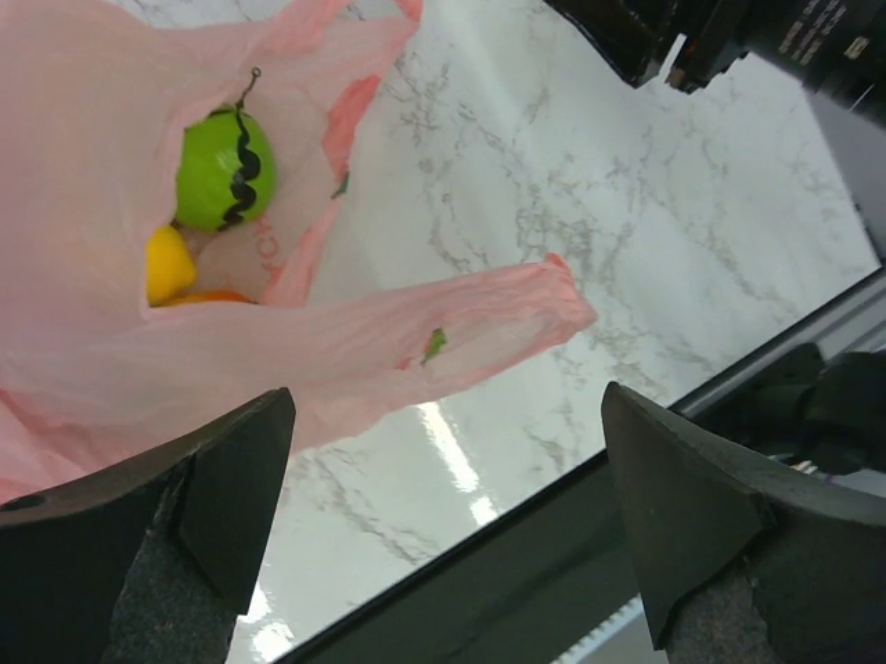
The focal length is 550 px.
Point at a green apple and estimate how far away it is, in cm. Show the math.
Pixel: (226, 180)
Edge pixels: (226, 107), (226, 227)
Size in the image = 227 - 107 = 120 px
Physical size: about 7.3 cm
Depth = focal length * physical size / size in the image = 550 * 7.3 / 120 = 33.5 cm
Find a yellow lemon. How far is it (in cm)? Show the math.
Pixel: (170, 263)
Edge pixels: (172, 227), (172, 298)
Size in the image = 298 - 227 = 71 px
Physical size: about 4.4 cm
Depth = focal length * physical size / size in the image = 550 * 4.4 / 71 = 34.1 cm
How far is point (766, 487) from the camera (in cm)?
8.4
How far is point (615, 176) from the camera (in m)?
0.50
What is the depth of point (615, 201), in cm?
49.4
